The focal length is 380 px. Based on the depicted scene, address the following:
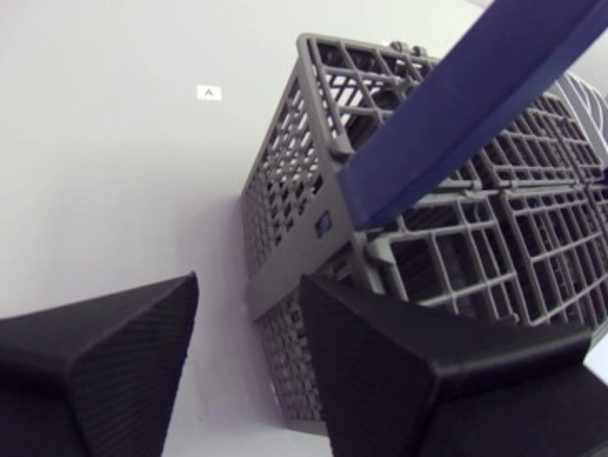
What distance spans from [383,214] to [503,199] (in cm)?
6.9

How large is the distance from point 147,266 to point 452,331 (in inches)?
6.61

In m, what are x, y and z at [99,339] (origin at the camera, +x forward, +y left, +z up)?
(0.047, 0.029, -0.017)

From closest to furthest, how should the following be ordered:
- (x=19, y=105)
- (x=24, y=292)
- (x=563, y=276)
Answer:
(x=563, y=276)
(x=24, y=292)
(x=19, y=105)

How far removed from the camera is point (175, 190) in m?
0.213

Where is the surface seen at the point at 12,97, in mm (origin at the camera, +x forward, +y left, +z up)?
(192, 200, 87)

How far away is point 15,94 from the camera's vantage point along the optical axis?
19.4cm

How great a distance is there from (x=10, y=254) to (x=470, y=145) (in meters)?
0.211

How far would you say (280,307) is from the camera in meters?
0.158

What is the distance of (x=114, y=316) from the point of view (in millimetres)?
59

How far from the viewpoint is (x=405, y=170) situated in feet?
0.267

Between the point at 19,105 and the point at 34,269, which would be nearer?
the point at 34,269

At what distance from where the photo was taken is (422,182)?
3.16 inches

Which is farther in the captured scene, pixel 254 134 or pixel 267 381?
pixel 254 134

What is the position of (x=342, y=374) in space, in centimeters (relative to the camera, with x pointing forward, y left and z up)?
(7.9, -0.9, -3.2)

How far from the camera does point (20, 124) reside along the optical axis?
18.8 cm

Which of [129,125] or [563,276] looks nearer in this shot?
[563,276]

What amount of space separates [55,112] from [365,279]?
226 millimetres

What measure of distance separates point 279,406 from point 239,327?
4.7cm

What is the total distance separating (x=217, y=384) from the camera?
17.6 centimetres

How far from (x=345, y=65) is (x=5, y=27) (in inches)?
11.72

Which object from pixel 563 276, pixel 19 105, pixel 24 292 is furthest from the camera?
pixel 19 105

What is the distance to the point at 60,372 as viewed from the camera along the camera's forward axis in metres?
0.035
